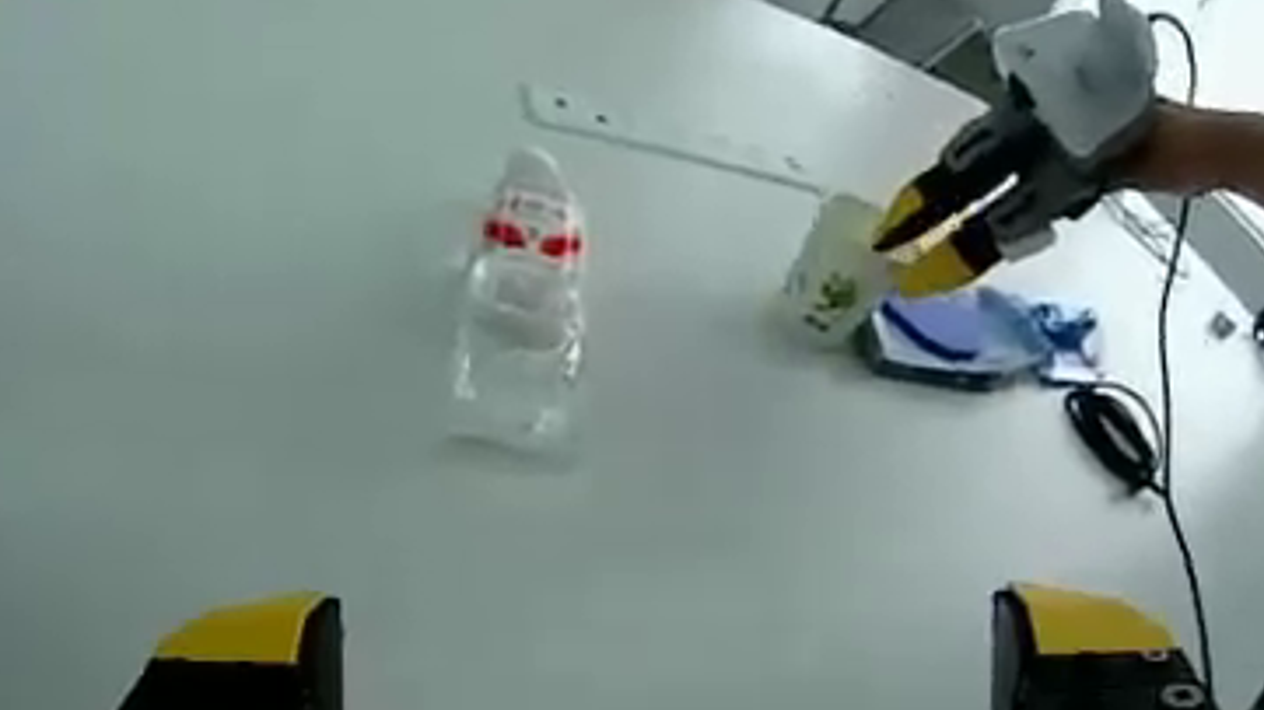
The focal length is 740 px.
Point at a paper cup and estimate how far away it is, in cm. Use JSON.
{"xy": [838, 281], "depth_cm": 44.0}
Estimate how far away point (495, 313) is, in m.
0.308
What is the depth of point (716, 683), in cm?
25.7
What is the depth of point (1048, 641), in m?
0.089
